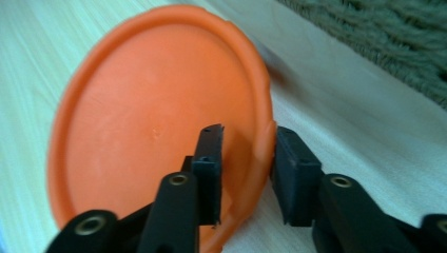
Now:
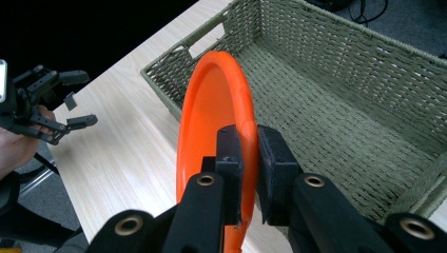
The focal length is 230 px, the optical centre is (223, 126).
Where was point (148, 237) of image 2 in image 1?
on the gripper
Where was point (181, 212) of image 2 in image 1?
on the gripper
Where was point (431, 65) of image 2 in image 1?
out of view
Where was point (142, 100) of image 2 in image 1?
out of view
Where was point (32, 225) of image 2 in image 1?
out of view
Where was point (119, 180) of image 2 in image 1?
[27, 24]
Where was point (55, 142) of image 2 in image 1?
out of view
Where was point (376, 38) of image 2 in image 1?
out of view
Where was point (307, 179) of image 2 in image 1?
on the gripper
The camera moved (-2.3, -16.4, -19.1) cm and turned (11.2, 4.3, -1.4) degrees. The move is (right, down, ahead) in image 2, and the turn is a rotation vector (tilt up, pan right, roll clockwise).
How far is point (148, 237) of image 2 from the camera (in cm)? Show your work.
Match in image 1: it moves with the camera, so can't triangulate
Estimated depth ~ 5.3 cm
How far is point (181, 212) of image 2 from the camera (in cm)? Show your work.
Match in image 1: it moves with the camera, so can't triangulate
Estimated depth ~ 5.7 cm
